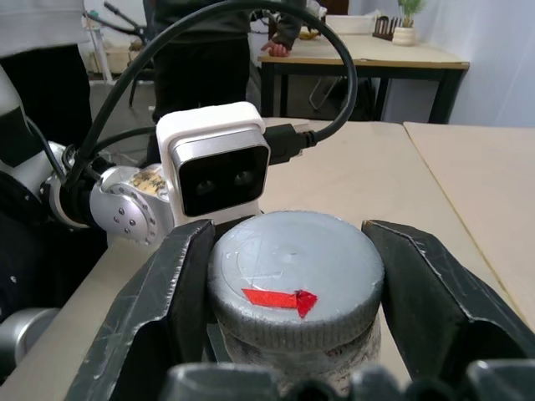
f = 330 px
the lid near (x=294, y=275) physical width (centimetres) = 4.3
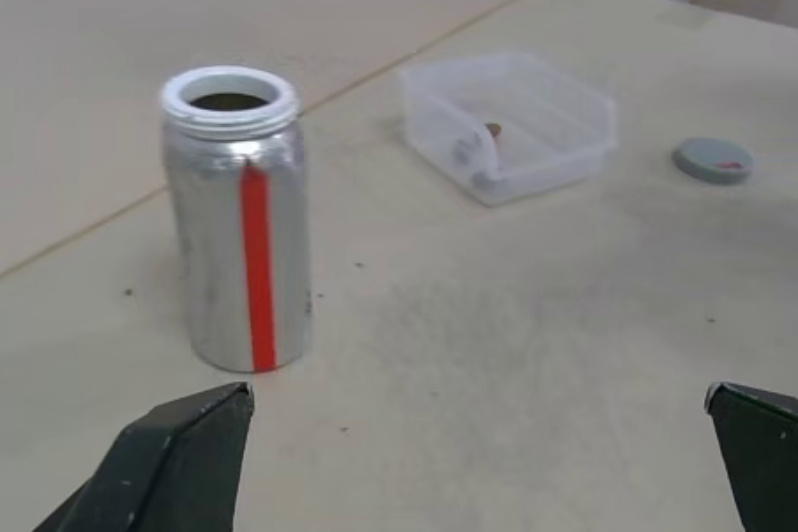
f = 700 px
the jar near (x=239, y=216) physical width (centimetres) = 4.7
